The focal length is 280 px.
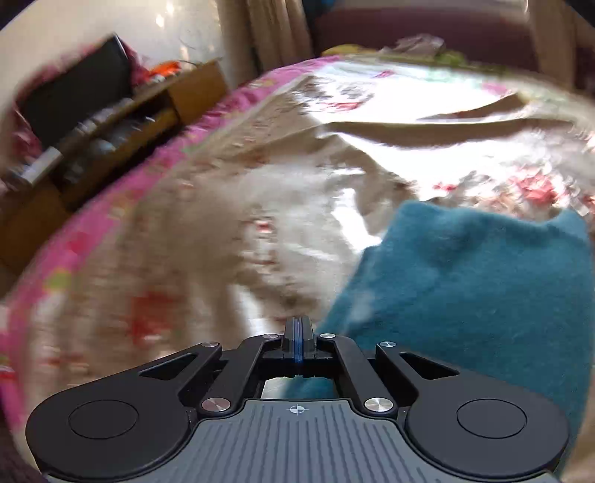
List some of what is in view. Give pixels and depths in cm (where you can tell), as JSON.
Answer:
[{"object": "teal cloth", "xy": [483, 290]}, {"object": "dark screen", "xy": [74, 93]}, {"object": "bedspread", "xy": [223, 242], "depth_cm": 31.7}]

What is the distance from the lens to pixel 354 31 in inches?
56.79

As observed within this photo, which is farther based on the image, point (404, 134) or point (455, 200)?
point (404, 134)

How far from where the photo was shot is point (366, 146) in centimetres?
38.7

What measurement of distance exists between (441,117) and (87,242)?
0.74 metres

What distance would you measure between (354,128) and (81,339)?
536 mm

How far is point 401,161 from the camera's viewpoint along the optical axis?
35.9 cm

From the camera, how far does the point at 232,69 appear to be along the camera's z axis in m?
1.73

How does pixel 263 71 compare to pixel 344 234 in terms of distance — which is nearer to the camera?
pixel 344 234

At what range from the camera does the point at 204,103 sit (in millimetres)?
1128

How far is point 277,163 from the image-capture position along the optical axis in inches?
16.61

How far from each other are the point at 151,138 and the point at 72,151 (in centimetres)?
35.2

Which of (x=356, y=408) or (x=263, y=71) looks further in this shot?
(x=263, y=71)

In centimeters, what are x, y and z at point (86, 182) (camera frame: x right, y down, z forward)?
(-80.6, -28.3, 79.6)

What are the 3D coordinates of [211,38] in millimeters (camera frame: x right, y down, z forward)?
(-635, -1577, 1463)

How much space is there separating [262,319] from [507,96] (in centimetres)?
74.8

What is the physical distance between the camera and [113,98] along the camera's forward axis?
0.98 metres

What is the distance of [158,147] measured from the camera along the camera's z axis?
3.331 feet
